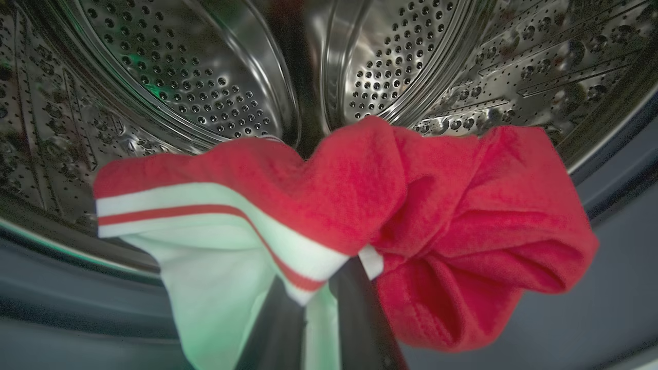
**Question:** Check whether the distance from the camera to the surface at (428, 19) exceeds 50 centimeters.
**Answer:** No.

**Question:** Estimate how far from the lens the surface at (483, 120) is. Tell me briefly.
**Answer:** 27.3 centimeters, roughly.

**Question:** Estimate the camera's range to the surface at (472, 86). Answer in a sentence.
**Answer:** I'd say 29.3 centimeters.

